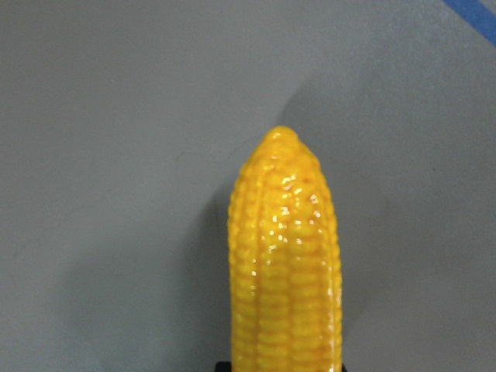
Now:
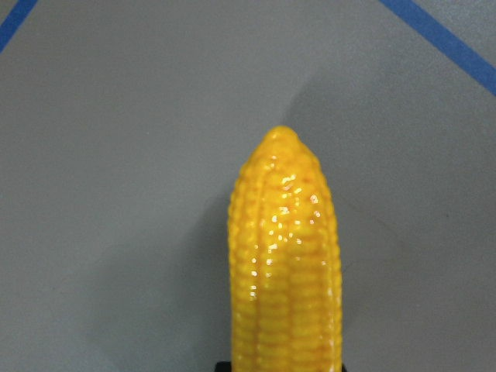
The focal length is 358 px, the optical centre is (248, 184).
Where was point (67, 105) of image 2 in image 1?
[22, 49]
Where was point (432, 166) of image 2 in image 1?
[418, 113]
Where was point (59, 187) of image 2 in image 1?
[15, 142]
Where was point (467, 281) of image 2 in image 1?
[453, 237]
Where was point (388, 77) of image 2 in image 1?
[372, 16]
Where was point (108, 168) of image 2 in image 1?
[68, 120]
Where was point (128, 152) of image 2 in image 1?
[90, 101]
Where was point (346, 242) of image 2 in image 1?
hidden
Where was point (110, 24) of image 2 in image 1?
out of view
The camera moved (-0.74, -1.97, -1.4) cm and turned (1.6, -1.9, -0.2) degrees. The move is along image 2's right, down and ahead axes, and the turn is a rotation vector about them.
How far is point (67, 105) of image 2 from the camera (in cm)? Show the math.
Match in image 1: (22, 49)
Lens distortion: small
Corrected for the turn = (22, 49) rotated by (-1.6, 1.9, 0.2) degrees = (41, 62)
Shift in y = 62 - 105 = -43 px
Pixels from centre = 62 - 184 = -122 px
Depth = (focal length × move down - pixels from centre × move ahead) / shift = (358 × (-1.97) - (-122) × (-1.4)) / (-43) = (-705.26 - 170.8) / (-43) = -876.06 / (-43) = 20.4 cm
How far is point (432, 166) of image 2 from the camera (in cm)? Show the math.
Match in image 1: (418, 113)
Lens distortion: small
Corrected for the turn = (418, 113) rotated by (-1.6, 1.9, 0.2) degrees = (432, 123)
Shift in y = 123 - 166 = -43 px
Pixels from centre = 123 - 184 = -61 px
Depth = (focal length × move down - pixels from centre × move ahead) / shift = (358 × (-1.97) - (-61) × (-1.4)) / (-43) = (-705.26 - 85.4) / (-43) = -790.66 / (-43) = 18.4 cm
